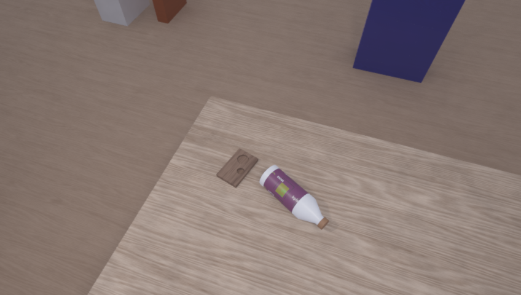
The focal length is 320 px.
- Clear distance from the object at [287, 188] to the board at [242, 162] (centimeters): 5.5
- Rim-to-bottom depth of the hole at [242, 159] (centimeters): 0.7
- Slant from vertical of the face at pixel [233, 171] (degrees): 89
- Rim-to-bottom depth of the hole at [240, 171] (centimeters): 0.9
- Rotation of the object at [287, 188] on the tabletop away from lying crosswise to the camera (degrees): 46
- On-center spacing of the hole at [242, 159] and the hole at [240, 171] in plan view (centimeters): 4.0
